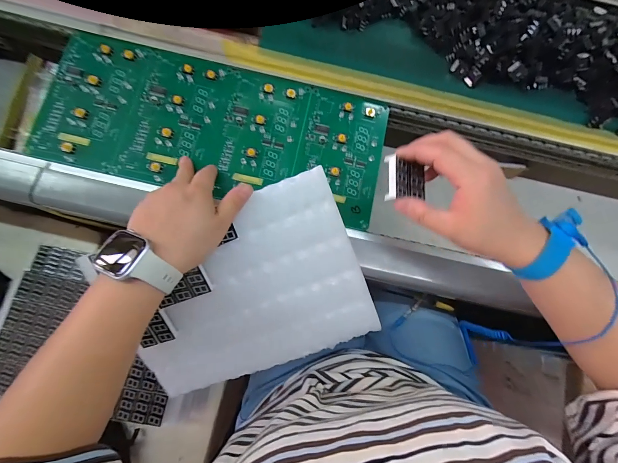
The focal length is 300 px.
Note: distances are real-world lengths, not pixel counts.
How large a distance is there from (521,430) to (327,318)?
18.5 centimetres

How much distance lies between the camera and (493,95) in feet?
1.28

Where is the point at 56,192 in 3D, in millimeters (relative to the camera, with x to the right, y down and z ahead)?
(-271, -42, 325)

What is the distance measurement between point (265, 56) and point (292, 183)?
184 millimetres

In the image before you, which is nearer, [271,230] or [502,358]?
[271,230]

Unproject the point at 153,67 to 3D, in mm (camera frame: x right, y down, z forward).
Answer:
(-192, -202, 372)

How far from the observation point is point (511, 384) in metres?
0.69

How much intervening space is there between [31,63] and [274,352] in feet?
1.81

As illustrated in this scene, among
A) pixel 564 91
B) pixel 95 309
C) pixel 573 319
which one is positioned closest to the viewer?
pixel 95 309

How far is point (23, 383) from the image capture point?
22.5cm

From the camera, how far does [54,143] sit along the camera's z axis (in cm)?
34.9

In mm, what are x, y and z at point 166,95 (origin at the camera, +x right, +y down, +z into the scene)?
(-173, -165, 366)

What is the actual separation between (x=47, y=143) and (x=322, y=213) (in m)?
0.33

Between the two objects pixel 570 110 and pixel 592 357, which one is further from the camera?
pixel 570 110

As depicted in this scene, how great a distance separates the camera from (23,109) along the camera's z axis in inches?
17.13

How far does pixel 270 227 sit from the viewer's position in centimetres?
32.1

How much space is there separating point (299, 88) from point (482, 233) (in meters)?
0.27

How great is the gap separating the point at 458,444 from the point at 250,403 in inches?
11.98

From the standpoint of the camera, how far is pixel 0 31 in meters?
0.42

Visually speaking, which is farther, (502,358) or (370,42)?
(502,358)

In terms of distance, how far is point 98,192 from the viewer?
32.8 cm

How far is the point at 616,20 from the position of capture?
390mm

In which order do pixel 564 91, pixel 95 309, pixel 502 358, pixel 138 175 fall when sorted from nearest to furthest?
pixel 95 309
pixel 138 175
pixel 564 91
pixel 502 358
